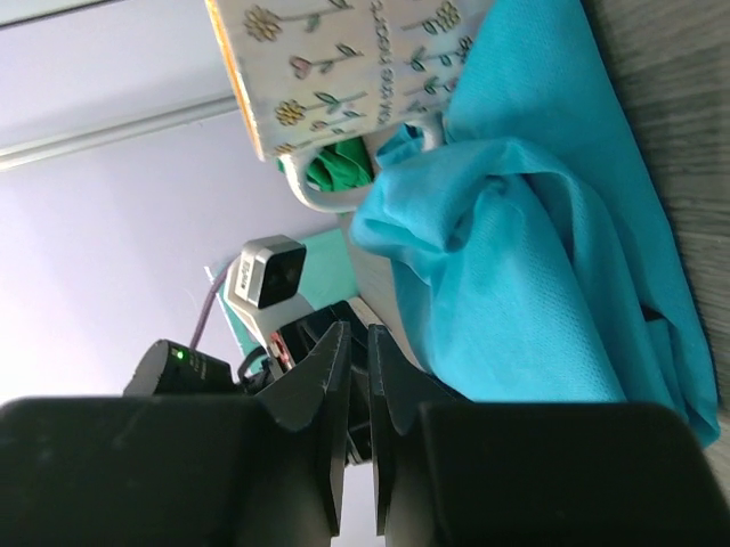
Measured from the fingertips, the mug @ (325, 73) is 96 mm away.
The distance between the lens and the cloth @ (522, 233) is 149 mm.
Relative to the end effector, the cloth @ (522, 233) falls on the right.
